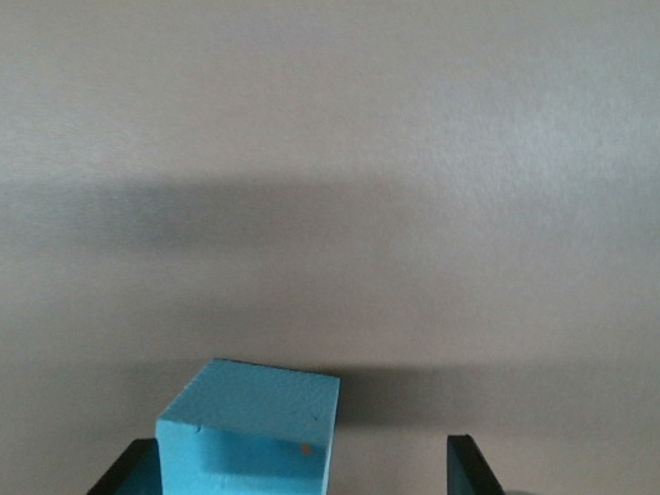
### In terms of depth, which comes first from the camera: the surface at (28, 387) or the surface at (360, 127)?
[A] the surface at (28, 387) [B] the surface at (360, 127)
B

### Range to the surface at (450, 441)?
[A] 6 cm [B] 14 cm [C] 9 cm
B

### Judging from the image, how far is the surface at (360, 127) from the surface at (440, 323)?
[A] 15 cm [B] 5 cm [C] 9 cm
C

### What is the distance between the camera and the surface at (440, 323)?
[A] 12 cm [B] 20 cm
B

### What's the range from the camera to the surface at (307, 163)?
[A] 20 cm [B] 12 cm
A

